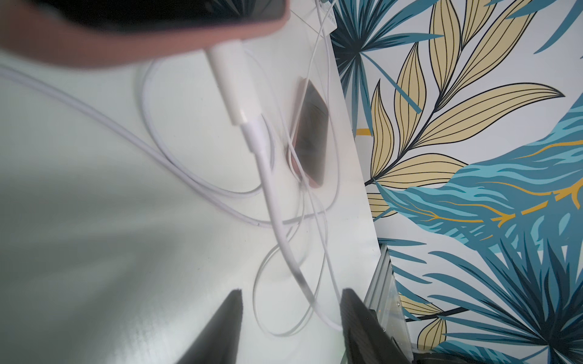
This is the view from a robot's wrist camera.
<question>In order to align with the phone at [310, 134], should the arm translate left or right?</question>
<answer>right</answer>
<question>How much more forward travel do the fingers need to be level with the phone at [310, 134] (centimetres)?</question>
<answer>23.6</answer>
